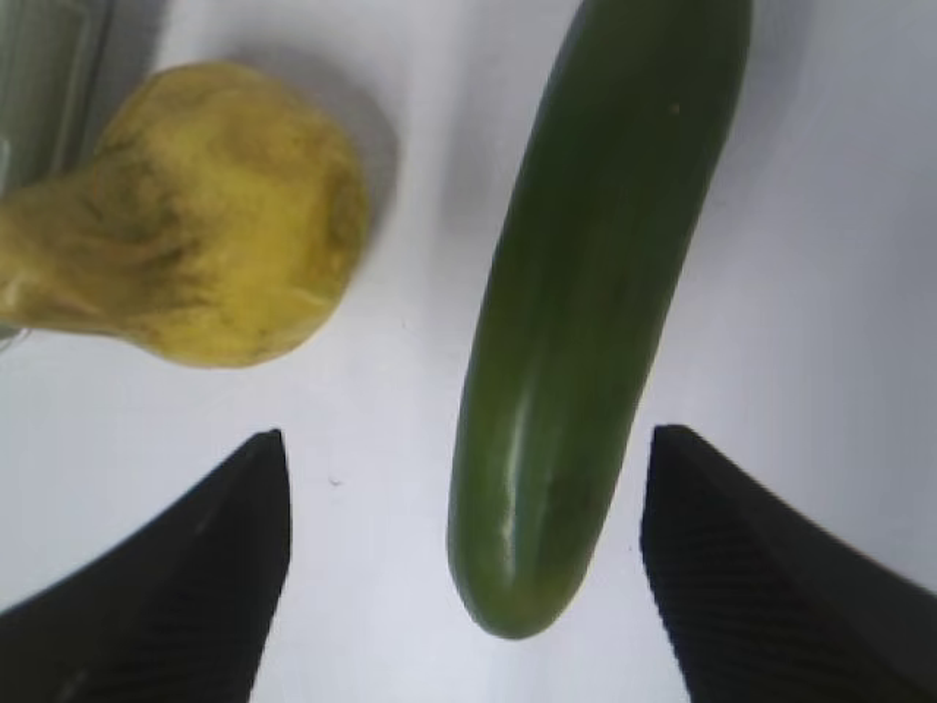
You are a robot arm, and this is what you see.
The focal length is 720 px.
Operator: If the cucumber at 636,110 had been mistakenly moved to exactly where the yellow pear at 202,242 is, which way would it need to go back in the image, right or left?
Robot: right
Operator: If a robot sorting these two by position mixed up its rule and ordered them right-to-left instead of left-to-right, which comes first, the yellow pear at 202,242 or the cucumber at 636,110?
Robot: the cucumber
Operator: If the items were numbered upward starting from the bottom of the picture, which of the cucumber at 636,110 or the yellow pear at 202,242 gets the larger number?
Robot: the cucumber
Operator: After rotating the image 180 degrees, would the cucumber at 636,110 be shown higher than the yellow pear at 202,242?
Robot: no
